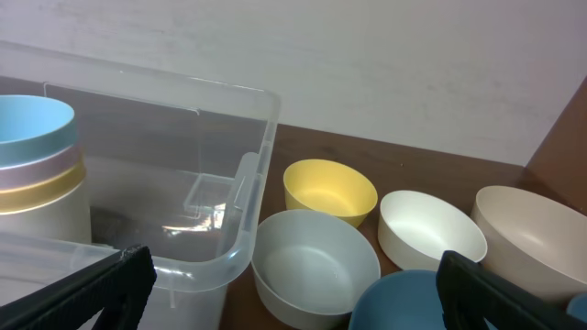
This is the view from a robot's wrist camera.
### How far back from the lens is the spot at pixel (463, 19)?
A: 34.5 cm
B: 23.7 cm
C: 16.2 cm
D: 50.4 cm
D

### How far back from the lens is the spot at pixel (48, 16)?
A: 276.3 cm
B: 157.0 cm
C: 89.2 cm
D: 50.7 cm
D

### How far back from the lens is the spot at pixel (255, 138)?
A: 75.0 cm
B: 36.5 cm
B

